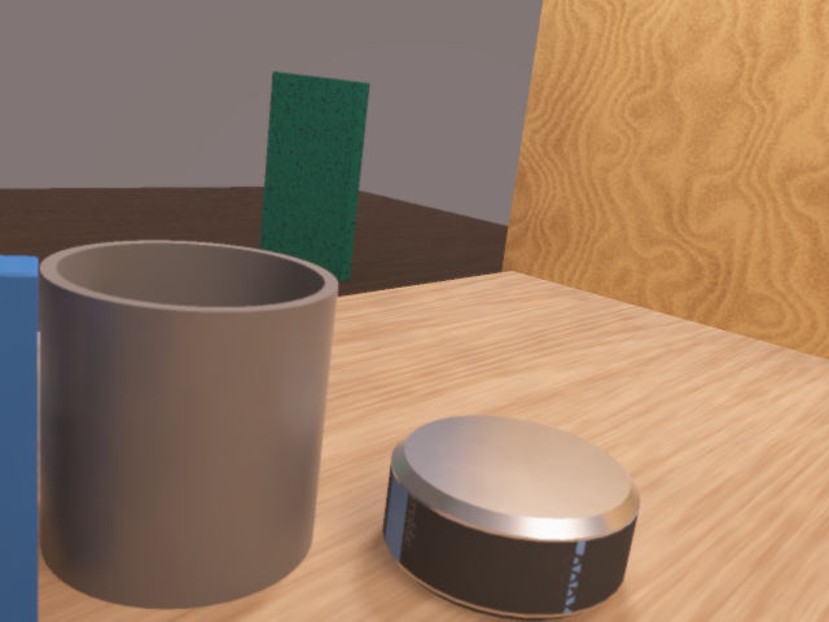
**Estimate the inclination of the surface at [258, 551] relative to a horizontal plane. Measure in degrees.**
90

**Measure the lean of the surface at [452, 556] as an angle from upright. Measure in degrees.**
0

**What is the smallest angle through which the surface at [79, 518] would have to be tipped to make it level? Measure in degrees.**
90

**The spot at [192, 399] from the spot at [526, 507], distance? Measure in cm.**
10.4

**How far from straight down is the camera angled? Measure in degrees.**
75

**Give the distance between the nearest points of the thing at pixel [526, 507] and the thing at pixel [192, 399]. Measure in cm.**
2.4

